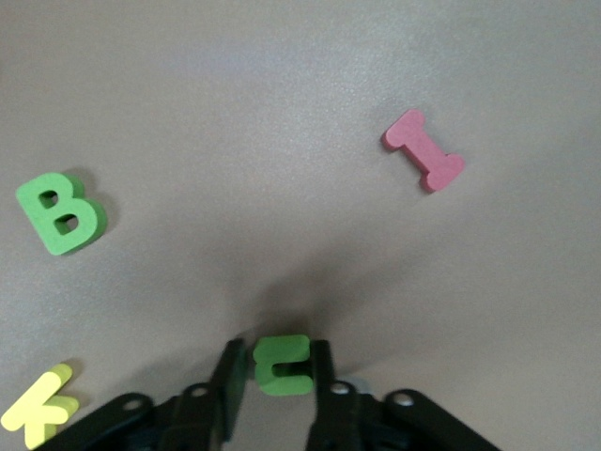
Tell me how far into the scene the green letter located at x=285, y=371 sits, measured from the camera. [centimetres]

The camera is 15.5 centimetres from the green letter located at x=285, y=371.

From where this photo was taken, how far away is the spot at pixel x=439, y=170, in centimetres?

Estimated at 14.0 centimetres.

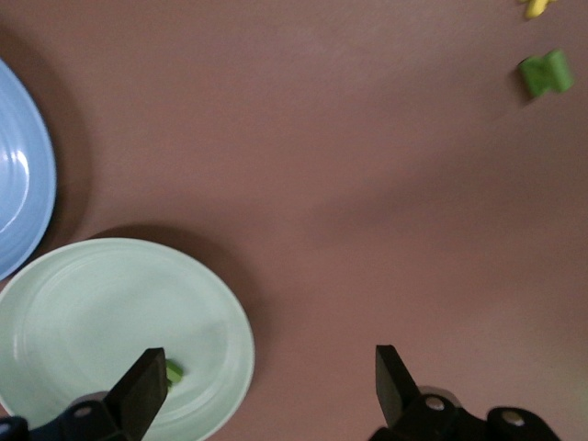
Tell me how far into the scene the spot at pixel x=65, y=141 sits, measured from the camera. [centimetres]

The camera is 25.6 centimetres from the spot at pixel x=65, y=141.

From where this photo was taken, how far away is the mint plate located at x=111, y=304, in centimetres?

Estimated at 28.5 centimetres.

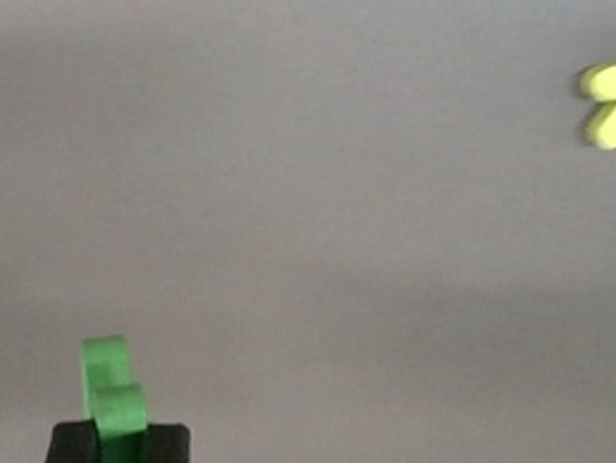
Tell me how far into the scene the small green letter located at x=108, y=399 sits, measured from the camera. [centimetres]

The camera is 15.7 centimetres from the small green letter located at x=108, y=399.

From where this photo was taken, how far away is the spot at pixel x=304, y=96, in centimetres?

Estimated at 25.1 centimetres.

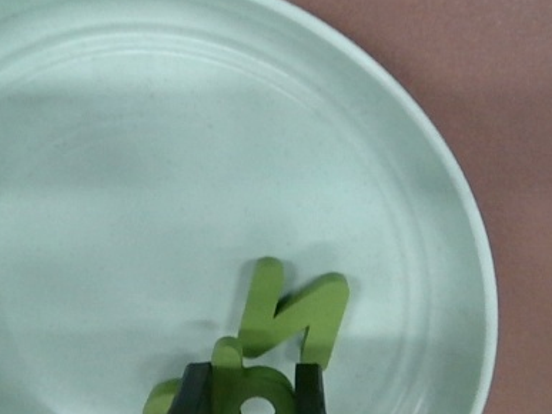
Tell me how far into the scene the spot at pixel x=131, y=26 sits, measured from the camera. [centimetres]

The camera is 14.7 centimetres from the spot at pixel x=131, y=26.

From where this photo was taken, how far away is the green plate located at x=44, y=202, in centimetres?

Estimated at 17.1 centimetres.

